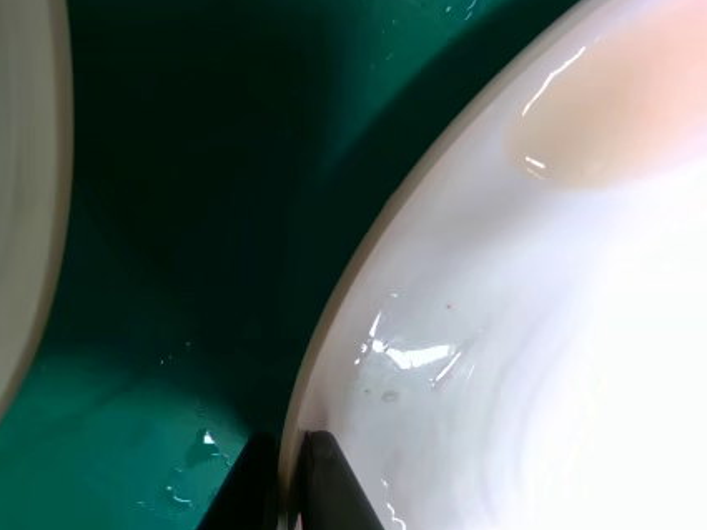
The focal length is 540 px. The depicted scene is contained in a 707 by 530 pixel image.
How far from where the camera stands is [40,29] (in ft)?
0.20

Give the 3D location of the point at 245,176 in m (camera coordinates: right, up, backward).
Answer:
(-0.016, 0.013, -0.077)

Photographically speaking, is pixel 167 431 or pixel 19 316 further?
pixel 167 431

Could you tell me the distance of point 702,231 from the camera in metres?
0.10

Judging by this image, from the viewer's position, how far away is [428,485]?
4.02 inches

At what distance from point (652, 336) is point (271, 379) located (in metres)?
0.07

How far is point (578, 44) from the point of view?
0.08 metres

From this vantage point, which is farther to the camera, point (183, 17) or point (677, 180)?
point (677, 180)

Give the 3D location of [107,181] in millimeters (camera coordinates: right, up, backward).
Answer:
(-36, 12, -75)

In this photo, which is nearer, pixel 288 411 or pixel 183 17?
pixel 183 17

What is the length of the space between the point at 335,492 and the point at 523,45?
6.6cm

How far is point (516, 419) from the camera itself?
102 millimetres

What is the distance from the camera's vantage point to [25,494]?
0.10m

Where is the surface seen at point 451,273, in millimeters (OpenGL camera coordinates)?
(15, -1, -88)

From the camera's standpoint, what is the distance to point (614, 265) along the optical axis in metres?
0.10

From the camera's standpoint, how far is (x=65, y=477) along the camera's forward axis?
0.10 m

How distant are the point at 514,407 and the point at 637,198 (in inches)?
1.62

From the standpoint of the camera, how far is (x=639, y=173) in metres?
0.09

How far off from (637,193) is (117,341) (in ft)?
0.29

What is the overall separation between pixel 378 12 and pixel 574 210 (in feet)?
0.15

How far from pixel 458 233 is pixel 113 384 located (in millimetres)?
63
